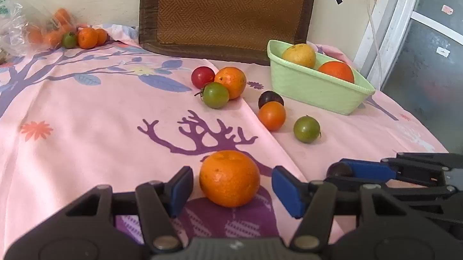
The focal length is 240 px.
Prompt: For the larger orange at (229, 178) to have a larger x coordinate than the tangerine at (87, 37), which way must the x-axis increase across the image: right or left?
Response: right

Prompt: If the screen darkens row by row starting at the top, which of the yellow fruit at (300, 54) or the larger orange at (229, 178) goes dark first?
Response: the yellow fruit

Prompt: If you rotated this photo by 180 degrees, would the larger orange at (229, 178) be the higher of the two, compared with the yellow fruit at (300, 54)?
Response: yes

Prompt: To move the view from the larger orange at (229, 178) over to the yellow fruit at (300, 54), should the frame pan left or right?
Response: right

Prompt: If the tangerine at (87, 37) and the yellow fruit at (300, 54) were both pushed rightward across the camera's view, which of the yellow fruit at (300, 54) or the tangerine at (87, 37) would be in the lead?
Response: the yellow fruit

